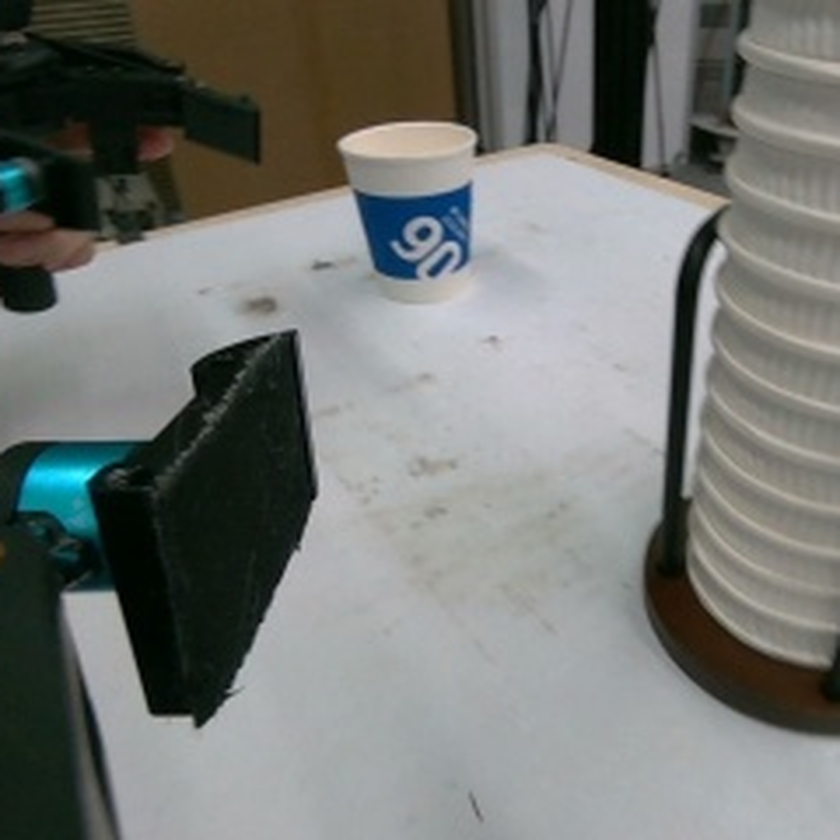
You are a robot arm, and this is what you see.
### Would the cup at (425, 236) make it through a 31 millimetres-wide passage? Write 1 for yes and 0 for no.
0

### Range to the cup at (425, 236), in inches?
17.4 inches

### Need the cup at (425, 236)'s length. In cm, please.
11.3 centimetres

